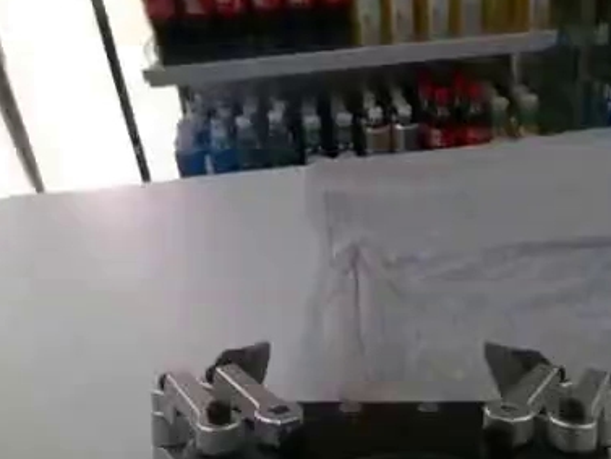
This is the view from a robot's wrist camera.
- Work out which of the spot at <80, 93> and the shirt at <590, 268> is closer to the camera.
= shirt at <590, 268>
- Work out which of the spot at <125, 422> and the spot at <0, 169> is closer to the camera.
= spot at <125, 422>
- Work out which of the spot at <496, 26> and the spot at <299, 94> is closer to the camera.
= spot at <496, 26>
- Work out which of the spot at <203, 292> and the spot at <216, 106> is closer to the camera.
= spot at <203, 292>
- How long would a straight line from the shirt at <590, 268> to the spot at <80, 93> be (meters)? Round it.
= 1.9
